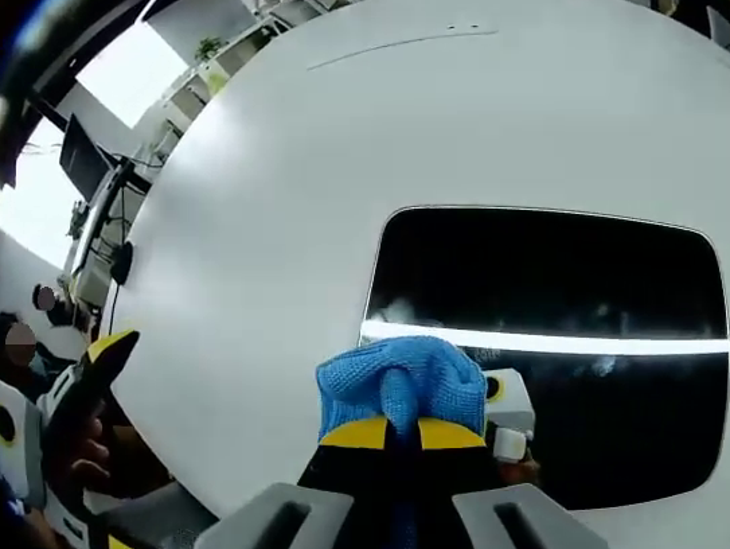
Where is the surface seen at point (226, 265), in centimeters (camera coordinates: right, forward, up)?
(-12.8, 23.8, 0.9)

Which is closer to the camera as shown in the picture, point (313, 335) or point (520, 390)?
point (520, 390)

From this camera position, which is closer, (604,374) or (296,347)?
(604,374)

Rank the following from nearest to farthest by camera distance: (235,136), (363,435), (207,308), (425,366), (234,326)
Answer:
(363,435) → (425,366) → (234,326) → (207,308) → (235,136)

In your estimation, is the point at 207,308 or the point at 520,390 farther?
the point at 207,308

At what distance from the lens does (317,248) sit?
7.79 inches

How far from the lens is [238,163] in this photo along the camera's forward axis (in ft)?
1.030

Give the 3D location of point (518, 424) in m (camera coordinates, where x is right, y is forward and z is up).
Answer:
(0.068, 0.101, -0.067)

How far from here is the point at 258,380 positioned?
17.8 cm

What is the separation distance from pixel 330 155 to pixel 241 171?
0.437 feet

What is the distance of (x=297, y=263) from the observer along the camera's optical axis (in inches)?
7.91

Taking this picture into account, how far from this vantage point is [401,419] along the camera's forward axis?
9.7 cm

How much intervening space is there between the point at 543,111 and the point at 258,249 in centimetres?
26.4

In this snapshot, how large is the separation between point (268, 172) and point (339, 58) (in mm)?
259

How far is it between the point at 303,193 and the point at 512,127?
17.8cm

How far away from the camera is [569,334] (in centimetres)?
10.8

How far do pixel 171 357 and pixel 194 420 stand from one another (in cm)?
7.8

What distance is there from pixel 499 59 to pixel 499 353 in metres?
0.299

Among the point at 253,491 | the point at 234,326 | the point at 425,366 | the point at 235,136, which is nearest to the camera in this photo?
the point at 425,366

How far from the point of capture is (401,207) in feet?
0.592

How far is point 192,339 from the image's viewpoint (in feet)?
0.739

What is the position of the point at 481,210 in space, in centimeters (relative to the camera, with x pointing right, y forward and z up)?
(6.7, 15.2, 3.8)

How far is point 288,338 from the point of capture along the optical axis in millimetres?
179
